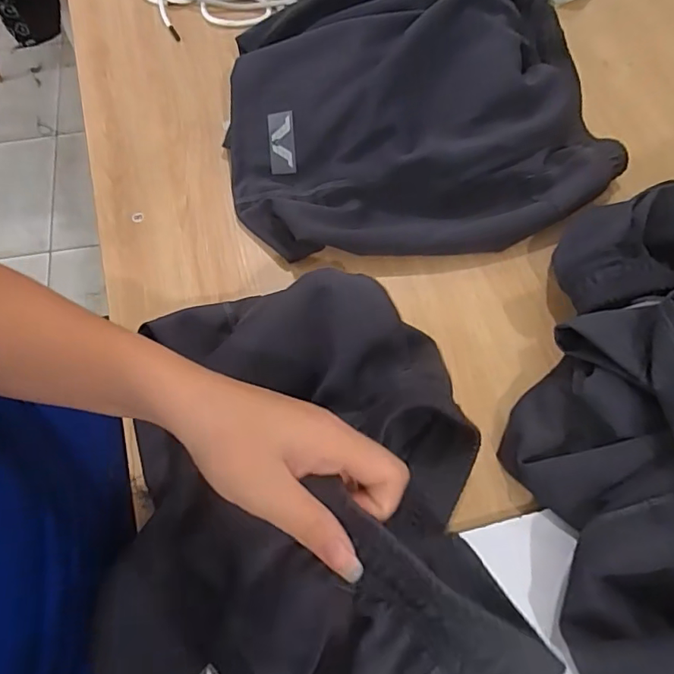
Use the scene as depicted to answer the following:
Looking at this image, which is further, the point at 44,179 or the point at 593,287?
the point at 44,179

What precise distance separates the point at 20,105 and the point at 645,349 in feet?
5.774

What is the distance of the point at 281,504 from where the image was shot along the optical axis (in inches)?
10.30

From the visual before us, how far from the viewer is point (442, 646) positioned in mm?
270

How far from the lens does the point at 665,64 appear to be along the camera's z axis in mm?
595

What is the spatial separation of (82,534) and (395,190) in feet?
1.232

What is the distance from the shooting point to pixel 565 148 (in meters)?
0.498

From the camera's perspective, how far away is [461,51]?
0.455m

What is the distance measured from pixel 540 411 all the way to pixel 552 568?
109 millimetres

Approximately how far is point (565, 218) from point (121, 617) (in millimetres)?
483

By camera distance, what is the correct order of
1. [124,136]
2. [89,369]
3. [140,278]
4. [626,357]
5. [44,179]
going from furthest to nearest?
[44,179], [124,136], [140,278], [626,357], [89,369]

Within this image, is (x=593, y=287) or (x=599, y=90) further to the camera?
(x=599, y=90)

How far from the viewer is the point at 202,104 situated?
52.4cm

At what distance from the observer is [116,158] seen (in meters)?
0.500

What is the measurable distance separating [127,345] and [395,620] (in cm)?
19.7

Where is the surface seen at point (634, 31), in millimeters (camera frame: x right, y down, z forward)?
(349, -364, 608)

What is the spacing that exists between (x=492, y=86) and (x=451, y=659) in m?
0.438

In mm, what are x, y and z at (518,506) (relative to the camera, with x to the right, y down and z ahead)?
(131, 122, 411)

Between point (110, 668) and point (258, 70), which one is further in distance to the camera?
point (258, 70)

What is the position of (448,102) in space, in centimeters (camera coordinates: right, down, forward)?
(10.0, -21.4, 45.8)

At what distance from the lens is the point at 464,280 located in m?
0.474

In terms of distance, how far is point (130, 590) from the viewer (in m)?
0.348

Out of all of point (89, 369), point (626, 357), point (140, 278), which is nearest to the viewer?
point (89, 369)
